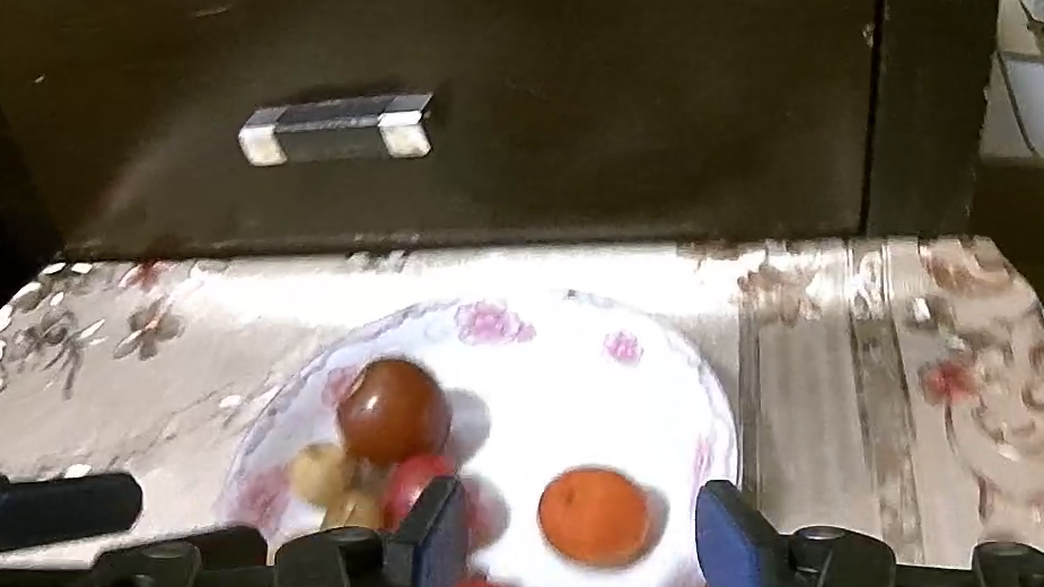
Edge to edge, the round reddish-brown fruit near (x=395, y=408) spans 39 mm.
Of the metal handle near (x=369, y=128) and the round reddish-brown fruit near (x=395, y=408), nearest the camera position is the round reddish-brown fruit.
